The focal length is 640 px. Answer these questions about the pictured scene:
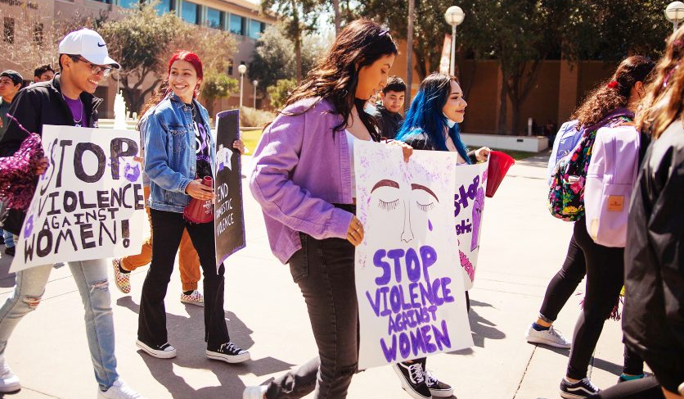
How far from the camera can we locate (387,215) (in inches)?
108

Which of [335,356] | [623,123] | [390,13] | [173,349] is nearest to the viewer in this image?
[335,356]

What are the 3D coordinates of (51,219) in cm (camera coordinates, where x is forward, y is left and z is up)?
(326, 147, -10)

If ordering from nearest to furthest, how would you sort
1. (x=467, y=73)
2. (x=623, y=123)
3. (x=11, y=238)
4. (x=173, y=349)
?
(x=623, y=123)
(x=173, y=349)
(x=11, y=238)
(x=467, y=73)

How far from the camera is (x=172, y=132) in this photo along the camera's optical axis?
13.4ft

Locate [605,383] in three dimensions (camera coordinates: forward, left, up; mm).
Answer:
(3947, -1591, -1108)

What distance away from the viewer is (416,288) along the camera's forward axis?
284 cm

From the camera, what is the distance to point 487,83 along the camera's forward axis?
38.0m

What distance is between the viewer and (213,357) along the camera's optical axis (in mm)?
4146

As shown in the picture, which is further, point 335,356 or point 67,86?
point 67,86

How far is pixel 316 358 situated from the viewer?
2802 mm

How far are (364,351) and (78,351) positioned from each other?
238 centimetres

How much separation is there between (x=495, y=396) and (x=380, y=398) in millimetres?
660

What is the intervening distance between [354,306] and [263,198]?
0.57 metres

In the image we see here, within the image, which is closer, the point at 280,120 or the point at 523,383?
the point at 280,120

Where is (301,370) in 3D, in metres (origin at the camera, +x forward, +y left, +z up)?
(2.78, 0.17, -0.73)

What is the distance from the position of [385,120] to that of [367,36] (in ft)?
10.6

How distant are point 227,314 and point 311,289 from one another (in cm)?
264

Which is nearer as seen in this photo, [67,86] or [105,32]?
[67,86]

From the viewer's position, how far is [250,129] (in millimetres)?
33360

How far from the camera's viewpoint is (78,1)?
4517cm

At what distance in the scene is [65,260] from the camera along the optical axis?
3214mm

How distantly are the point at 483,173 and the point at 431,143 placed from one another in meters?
0.52
